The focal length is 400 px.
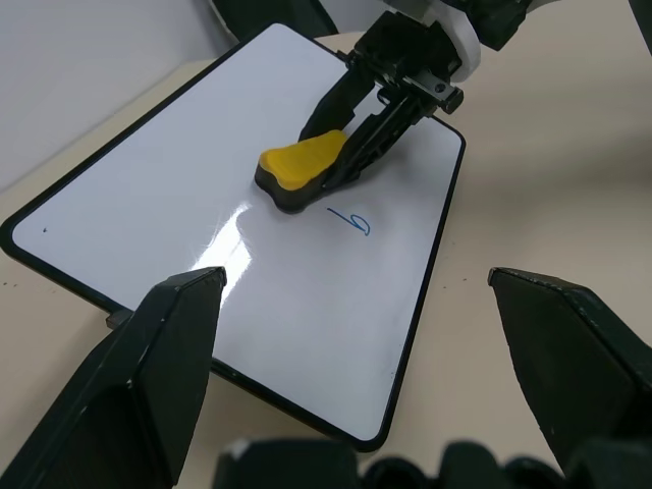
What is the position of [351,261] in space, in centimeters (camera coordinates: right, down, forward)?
(1.5, 0.8, 24.3)

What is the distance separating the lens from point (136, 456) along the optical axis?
0.210 feet

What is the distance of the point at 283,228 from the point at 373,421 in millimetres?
116

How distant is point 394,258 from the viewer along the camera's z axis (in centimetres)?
25.6

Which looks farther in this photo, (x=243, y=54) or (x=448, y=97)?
(x=243, y=54)

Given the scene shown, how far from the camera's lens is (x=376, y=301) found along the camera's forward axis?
234mm

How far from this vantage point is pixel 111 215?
0.200 m

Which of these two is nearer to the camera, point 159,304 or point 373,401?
point 159,304

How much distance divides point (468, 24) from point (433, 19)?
0.061 feet

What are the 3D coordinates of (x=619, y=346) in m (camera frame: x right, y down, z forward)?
(0.047, 0.016, 0.064)

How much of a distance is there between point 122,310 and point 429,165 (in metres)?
0.241

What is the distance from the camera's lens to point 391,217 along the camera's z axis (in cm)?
27.3

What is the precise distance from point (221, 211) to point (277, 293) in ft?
0.190

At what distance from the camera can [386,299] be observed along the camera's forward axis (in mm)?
237

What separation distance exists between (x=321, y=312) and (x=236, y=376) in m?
0.057

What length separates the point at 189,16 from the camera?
0.836 meters

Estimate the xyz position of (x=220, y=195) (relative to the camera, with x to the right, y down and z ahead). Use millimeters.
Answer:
(-62, -31, 232)

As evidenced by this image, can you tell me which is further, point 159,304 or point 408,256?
point 408,256

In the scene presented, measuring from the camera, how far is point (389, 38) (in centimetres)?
22.7

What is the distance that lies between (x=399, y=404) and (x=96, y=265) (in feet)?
0.541

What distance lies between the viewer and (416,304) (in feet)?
0.796

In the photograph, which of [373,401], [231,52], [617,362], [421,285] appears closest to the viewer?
[617,362]

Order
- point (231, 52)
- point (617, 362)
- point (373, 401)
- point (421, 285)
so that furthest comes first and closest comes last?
point (231, 52) > point (421, 285) > point (373, 401) > point (617, 362)
